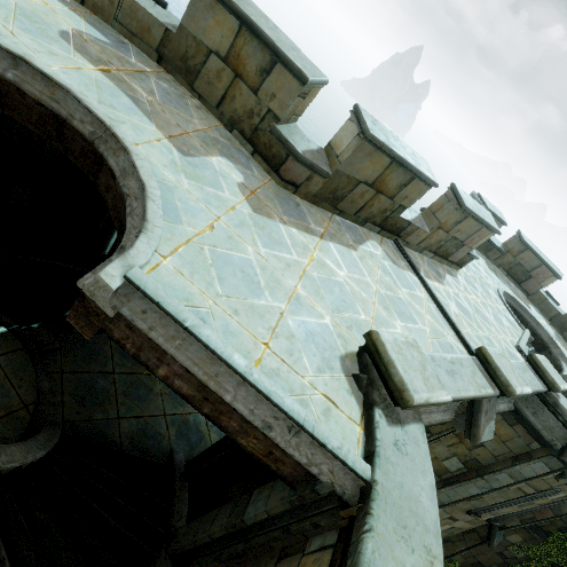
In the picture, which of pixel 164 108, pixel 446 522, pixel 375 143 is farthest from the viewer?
pixel 446 522

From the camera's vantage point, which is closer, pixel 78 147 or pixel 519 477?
pixel 78 147

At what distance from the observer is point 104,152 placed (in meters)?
3.94

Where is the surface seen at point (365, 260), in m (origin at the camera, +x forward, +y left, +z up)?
(6.67, -1.43, 0.39)

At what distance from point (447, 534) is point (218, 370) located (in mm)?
13803

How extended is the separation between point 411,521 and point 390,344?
5.82 feet

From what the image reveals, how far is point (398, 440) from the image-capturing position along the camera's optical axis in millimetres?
3599

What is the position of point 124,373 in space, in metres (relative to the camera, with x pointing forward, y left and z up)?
(7.09, 3.23, -1.84)

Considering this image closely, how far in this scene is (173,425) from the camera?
7.07 metres

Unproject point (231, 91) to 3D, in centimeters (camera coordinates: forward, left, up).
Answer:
(609, 86, 309)

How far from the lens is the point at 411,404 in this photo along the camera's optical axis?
12.3ft

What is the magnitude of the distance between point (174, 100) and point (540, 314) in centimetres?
1679

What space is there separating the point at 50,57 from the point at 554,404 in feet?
36.7

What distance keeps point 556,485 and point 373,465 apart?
1001cm

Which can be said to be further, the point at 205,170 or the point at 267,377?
the point at 205,170

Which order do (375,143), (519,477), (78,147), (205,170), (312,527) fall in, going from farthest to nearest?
(519,477)
(375,143)
(205,170)
(78,147)
(312,527)

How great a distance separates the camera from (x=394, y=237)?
8.52 meters

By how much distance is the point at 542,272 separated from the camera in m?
16.3

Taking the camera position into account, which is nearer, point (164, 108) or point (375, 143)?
point (164, 108)

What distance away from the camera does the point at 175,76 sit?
623 centimetres

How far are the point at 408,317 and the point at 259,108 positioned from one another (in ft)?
13.6

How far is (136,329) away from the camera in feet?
9.46

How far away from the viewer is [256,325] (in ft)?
11.5
